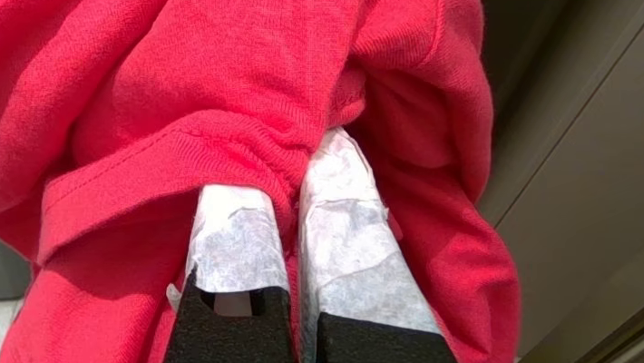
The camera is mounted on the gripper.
Tell me whether the spot at (585, 236) is closer to the camera than the spot at (585, 72). Reply YES or NO. NO
How far is the spot at (609, 321) from the spot at (553, 193)? A rough figure will do. Reply in plain English. Roughly 16 inches.
Tell me how far into the scene the spot at (633, 235) sits, measured from the camera. A rough figure will do. Reply in plain English. 40 inches, roughly.
Report the depth value at the spot at (609, 321). A rough figure will do. Reply in plain English. 21 inches.
What's the distance from my viewpoint to the spot at (585, 135)? A rough figure will do. Reply in plain English. Somewhere near 33 inches.
What's the depth of the spot at (553, 193) in this frame? A rough figure will do. Reply in plain English. Maybe 36 inches.
Please tell me the depth of the spot at (601, 132) as seen from the camera. A rough figure will do. Reply in plain English. It's roughly 32 inches from the lens.
How far would I have to move to get from the spot at (633, 235) to the spot at (585, 72) in a straight line? A rough figure will do. Reply in plain English. Best guess: 14 inches.
